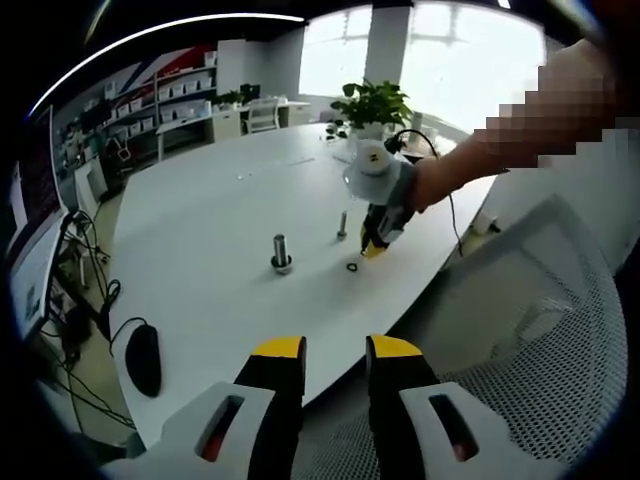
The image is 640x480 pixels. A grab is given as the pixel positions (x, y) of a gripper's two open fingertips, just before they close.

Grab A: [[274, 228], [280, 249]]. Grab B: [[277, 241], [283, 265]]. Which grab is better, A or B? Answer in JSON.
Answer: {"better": "B", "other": "finger_hits_object"}

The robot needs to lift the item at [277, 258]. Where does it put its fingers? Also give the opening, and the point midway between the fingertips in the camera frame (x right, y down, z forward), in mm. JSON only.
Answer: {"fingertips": [[262, 259], [298, 246]], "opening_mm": 64, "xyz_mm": [-80, 18, 333]}

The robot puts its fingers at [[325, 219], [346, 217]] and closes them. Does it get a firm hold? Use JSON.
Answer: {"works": false, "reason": "misses"}

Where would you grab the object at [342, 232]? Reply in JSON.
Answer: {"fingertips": [[331, 227], [353, 225]]}

